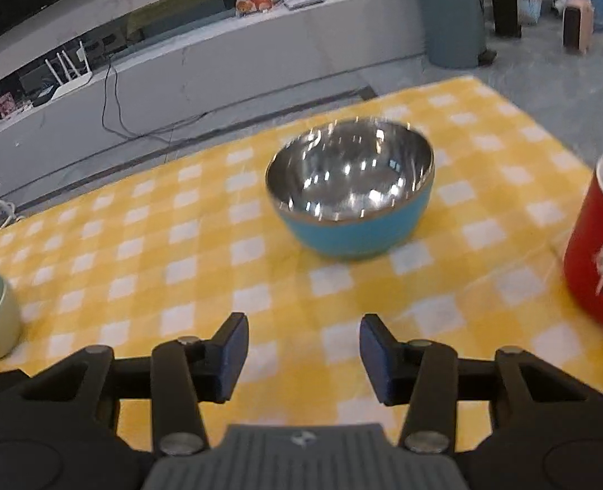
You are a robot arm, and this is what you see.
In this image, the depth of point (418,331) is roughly 0.27 m.
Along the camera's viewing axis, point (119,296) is 0.36 m out.
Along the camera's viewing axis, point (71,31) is 1.44 m out.
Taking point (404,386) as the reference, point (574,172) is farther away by 0.24 m.
